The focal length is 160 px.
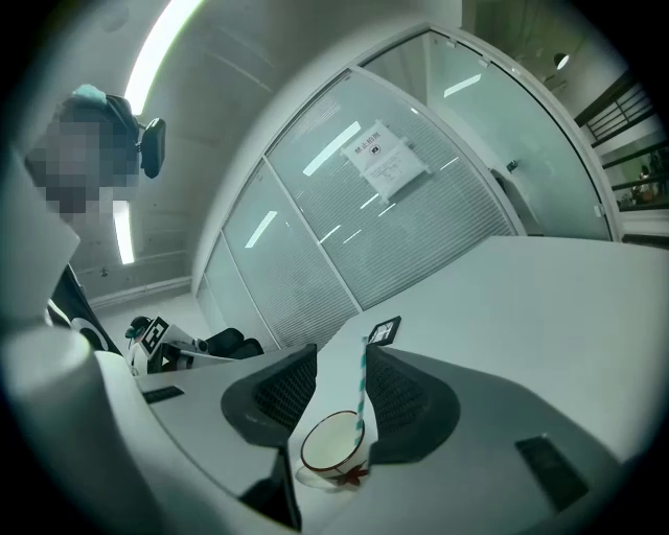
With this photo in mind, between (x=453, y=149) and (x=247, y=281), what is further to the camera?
(x=247, y=281)

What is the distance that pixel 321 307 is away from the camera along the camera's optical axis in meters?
1.221

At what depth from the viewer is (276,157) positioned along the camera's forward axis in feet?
3.872

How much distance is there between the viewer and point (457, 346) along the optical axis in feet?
0.808

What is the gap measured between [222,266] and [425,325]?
2319mm

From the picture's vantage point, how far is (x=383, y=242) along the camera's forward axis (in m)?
0.942

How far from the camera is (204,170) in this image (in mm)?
1652

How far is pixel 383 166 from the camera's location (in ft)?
2.748

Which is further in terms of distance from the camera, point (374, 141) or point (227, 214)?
point (227, 214)

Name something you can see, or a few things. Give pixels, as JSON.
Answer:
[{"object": "cup", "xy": [332, 446]}, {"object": "striped straw", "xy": [362, 393]}]

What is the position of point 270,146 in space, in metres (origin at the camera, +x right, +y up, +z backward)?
(-0.620, 1.112, -1.174)

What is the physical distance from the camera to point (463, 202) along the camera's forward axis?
2.298ft

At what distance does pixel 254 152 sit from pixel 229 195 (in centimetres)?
60.1

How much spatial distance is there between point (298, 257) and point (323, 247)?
9.79 inches

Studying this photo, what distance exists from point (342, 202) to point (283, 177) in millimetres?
604

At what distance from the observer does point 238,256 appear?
161.6 cm

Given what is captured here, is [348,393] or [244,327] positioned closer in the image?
[348,393]

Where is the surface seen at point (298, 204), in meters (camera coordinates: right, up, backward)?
(-0.306, 0.495, -1.159)
